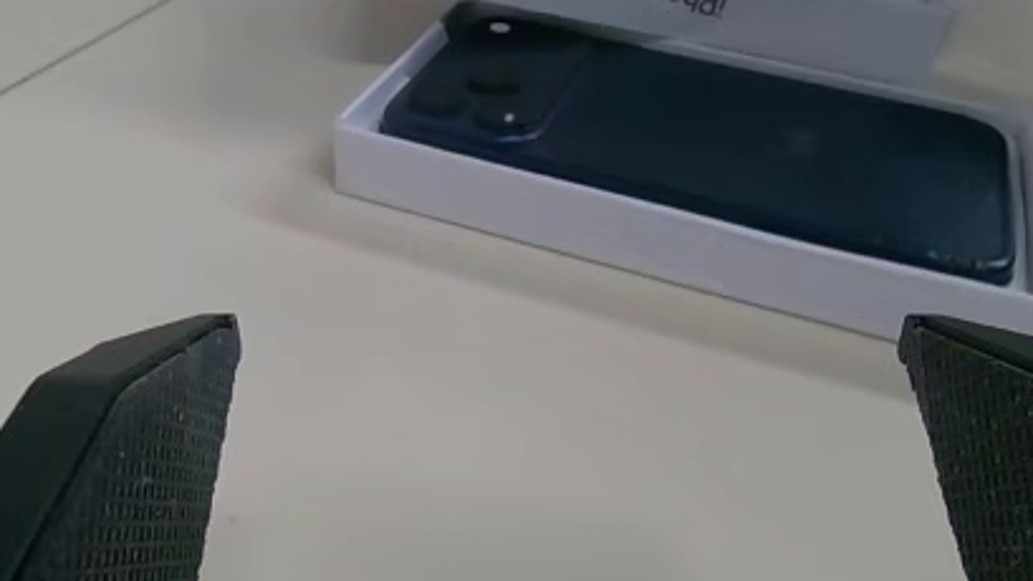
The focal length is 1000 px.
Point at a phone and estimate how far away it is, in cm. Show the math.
Position in the image: (897, 180)
Endpoints: (419, 73), (1010, 206)
Span in pixels = sqrt((1010 - 419)^2 + (206 - 73)^2) = 606 px
Actual span ≈ 16.1 cm
Depth = focal length * actual span / span in pixels = 1000 * 16.1 / 606 = 26.6 cm
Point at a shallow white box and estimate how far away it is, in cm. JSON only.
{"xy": [700, 253], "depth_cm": 24.3}
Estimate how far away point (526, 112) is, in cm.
26.4
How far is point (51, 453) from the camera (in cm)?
6.8
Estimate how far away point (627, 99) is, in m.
0.28
